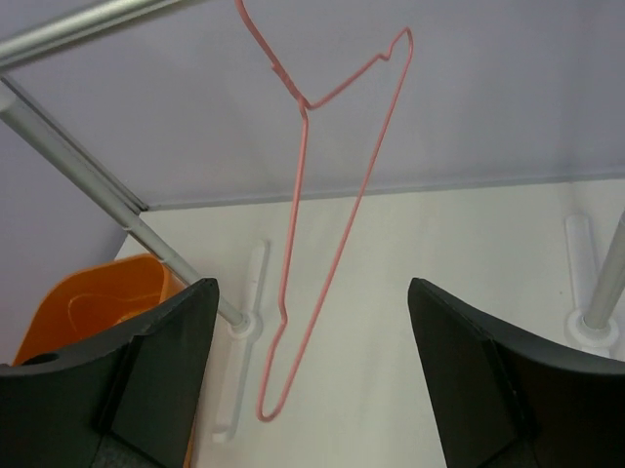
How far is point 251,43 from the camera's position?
58.1cm

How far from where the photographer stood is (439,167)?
711 mm

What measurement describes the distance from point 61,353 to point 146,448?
31mm

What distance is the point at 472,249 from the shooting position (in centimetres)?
63.6

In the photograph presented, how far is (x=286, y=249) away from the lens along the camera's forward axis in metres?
0.77

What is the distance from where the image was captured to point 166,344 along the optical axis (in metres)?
0.10

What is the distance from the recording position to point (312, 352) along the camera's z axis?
2.042 ft

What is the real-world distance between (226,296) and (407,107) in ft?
1.57

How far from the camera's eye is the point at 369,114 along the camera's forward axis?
2.118 feet

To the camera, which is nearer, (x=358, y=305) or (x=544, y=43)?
(x=544, y=43)

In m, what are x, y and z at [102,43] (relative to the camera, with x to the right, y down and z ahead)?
(-0.360, -0.328, 0.635)

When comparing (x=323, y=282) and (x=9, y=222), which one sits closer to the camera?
(x=323, y=282)

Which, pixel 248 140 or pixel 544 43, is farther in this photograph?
pixel 248 140

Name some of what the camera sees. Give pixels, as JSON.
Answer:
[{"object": "thin pink hanger", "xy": [298, 195]}]

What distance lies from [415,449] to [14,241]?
844mm

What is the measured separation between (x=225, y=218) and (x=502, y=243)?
581 millimetres

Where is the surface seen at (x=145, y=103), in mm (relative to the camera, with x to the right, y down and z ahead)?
(-327, -258, 728)

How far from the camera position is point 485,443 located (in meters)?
0.09
